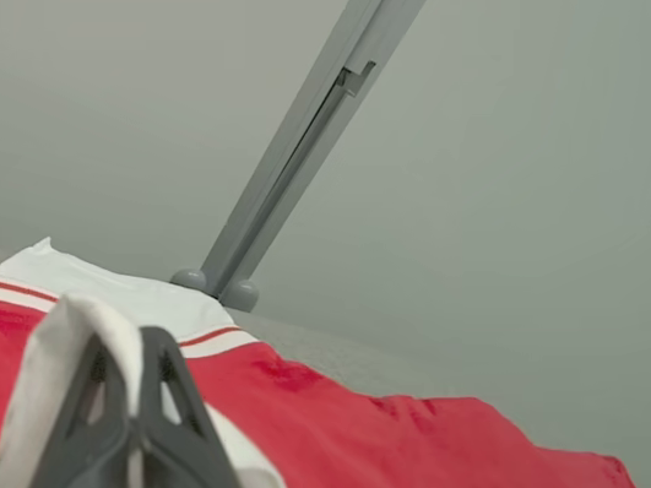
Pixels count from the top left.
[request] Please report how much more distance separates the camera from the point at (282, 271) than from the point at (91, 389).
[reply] That's about 24.9 in.
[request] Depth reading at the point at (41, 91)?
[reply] It's 19.6 in away.
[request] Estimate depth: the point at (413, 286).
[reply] It's roughly 31.6 in from the lens.
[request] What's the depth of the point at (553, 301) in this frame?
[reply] That's 35.6 in.
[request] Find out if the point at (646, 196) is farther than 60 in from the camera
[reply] nope
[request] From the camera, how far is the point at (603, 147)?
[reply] The point at (603, 147) sits about 31.0 in away.
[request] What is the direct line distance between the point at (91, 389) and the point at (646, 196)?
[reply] approx 34.3 in
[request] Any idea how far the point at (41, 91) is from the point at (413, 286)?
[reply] That's roughly 19.7 in.
